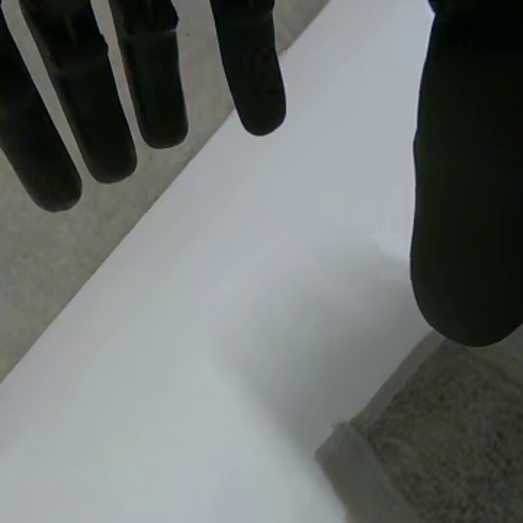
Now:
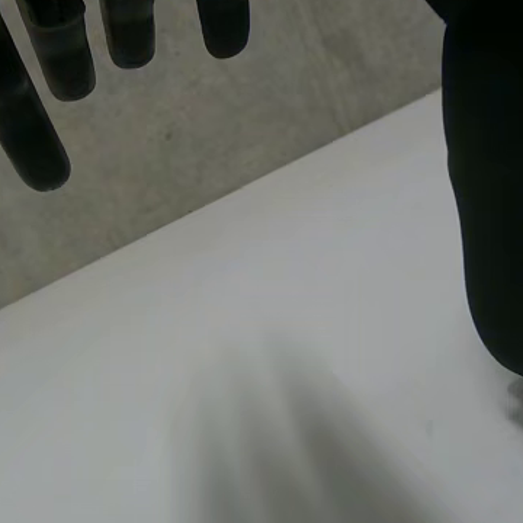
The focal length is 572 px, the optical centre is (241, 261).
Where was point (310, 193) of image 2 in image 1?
[287, 116]
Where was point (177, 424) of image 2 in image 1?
[283, 460]
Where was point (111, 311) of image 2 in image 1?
[120, 344]
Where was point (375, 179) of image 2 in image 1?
[359, 65]
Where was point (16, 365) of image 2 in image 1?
[38, 451]
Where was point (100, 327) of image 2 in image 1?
[117, 367]
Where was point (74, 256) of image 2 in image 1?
[50, 298]
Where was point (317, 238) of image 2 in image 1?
[329, 157]
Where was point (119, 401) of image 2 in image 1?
[186, 454]
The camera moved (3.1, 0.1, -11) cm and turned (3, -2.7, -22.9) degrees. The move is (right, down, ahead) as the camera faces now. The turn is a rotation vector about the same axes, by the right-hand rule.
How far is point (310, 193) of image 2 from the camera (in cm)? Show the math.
Match in image 1: (287, 116)
Lens distortion: small
With the camera's turn undone = (287, 116) rotated by (-3, 2.7, 22.9) degrees = (360, 180)
Disparity in x = 360 - 310 = 50 px
Pixels from centre = 360 - 241 = 119 px
Depth = (focal length * move right - pixels from centre * move ahead) / disparity = (572 * 3.1 - 119 * (-11)) / 50 = (1773.2 - (-1309)) / 50 = 3082.2 / 50 = 61.6 cm
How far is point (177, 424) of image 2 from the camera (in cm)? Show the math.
Match in image 1: (283, 460)
Lens distortion: small
With the camera's turn undone = (283, 460) rotated by (-3, 2.7, 22.9) degrees = (222, 500)
Disparity in y = 500 - 424 = 76 px
Pixels from centre = 500 - 261 = 239 px
Depth = (focal length * move down - pixels from centre * move ahead) / disparity = (572 * 0.1 - 239 * (-11)) / 76 = (57.2 - (-2629)) / 76 = 2686.2 / 76 = 35.3 cm
